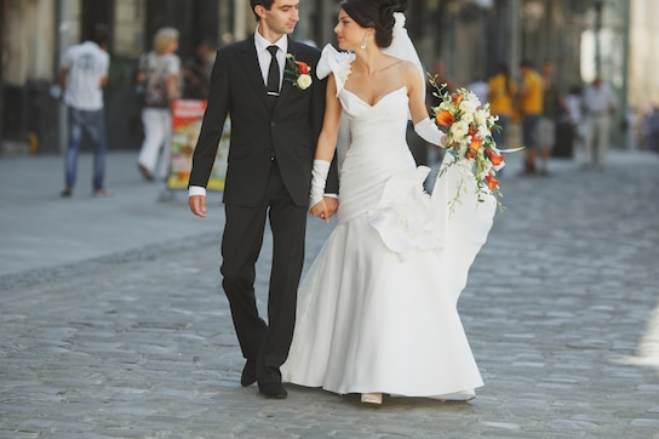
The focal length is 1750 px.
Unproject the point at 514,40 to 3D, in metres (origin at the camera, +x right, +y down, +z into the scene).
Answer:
(6.31, -6.10, 59.82)

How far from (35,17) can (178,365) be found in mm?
20395

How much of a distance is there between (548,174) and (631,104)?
157ft

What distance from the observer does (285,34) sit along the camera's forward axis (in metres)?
7.05

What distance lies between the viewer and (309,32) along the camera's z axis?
1555 inches

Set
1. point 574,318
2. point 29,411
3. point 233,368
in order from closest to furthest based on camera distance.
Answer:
point 29,411 → point 233,368 → point 574,318

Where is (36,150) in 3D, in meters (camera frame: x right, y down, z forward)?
(-4.49, -1.05, 26.78)

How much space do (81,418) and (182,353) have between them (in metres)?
1.81

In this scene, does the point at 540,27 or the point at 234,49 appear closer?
the point at 234,49

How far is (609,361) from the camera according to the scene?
8.23 metres

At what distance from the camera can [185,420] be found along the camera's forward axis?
6448 millimetres

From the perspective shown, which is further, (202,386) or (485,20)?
(485,20)

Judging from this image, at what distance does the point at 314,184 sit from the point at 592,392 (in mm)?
1469

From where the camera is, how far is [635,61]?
258 feet

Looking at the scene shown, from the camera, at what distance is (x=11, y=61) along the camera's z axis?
87.6 ft

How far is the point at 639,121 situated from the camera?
69129 millimetres

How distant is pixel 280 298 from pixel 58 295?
3.48 metres

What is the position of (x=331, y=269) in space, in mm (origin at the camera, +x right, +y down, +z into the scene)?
(7, 205, 7137)

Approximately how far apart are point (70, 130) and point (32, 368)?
10707mm

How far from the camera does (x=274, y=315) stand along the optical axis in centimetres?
705

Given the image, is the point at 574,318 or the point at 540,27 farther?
the point at 540,27

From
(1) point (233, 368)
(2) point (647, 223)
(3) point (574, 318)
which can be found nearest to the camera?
(1) point (233, 368)

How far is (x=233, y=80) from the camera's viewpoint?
7.05 m
